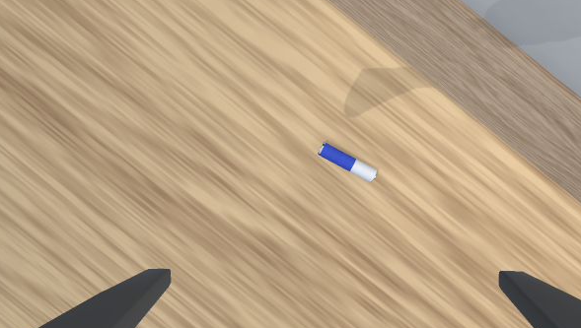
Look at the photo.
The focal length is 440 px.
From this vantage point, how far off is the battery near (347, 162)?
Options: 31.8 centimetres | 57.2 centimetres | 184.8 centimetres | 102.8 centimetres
31.8 centimetres

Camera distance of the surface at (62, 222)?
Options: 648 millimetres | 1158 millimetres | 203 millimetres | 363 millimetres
363 millimetres

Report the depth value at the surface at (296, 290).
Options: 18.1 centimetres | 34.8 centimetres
34.8 centimetres

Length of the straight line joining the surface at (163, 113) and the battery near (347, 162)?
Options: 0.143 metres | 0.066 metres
0.143 metres

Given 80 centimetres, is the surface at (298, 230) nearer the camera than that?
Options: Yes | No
Yes

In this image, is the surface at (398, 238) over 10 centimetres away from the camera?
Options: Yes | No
Yes

